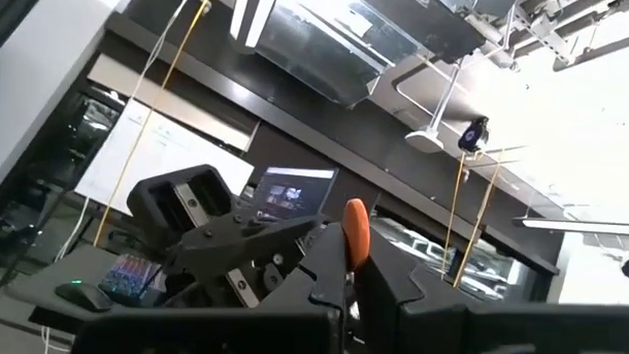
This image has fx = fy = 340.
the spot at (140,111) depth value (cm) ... 267.0
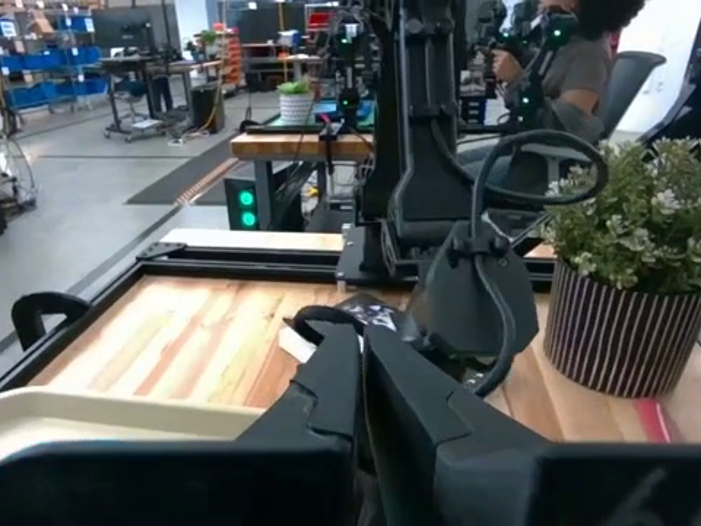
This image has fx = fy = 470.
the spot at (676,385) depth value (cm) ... 48.7
